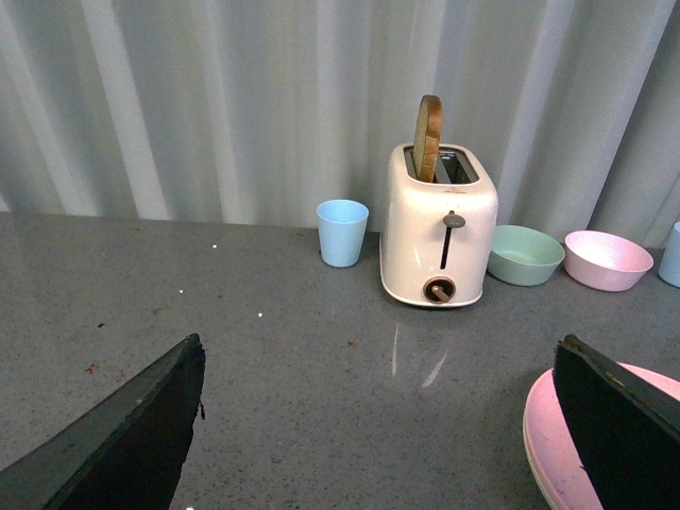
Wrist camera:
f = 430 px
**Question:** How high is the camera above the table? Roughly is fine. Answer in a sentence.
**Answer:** The camera is 340 millimeters above the table.

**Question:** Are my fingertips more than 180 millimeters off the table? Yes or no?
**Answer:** yes

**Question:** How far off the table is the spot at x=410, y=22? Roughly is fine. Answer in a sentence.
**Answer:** The spot at x=410, y=22 is 324 millimeters above the table.

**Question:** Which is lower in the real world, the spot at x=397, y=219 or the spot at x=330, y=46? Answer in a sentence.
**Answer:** Of the spot at x=397, y=219 and the spot at x=330, y=46, the spot at x=397, y=219 is lower.

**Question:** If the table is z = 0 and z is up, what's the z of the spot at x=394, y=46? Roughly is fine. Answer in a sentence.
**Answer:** The spot at x=394, y=46 is 294 millimeters above the table.

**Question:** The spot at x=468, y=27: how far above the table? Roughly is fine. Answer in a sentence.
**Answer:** Relative to the table, the height of the spot at x=468, y=27 is 321 millimeters.

